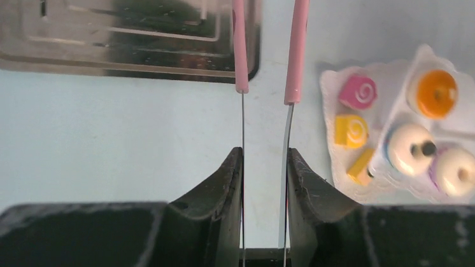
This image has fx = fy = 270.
Q: If this photo were rotated a quarter turn clockwise, which part would the donut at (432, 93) end up in, top or bottom?
A: Bottom
Q: If this photo were cut into a left photo and a right photo, which one, right or left, would the grey metal tray at (98, 20) mostly be missing from?
A: Right
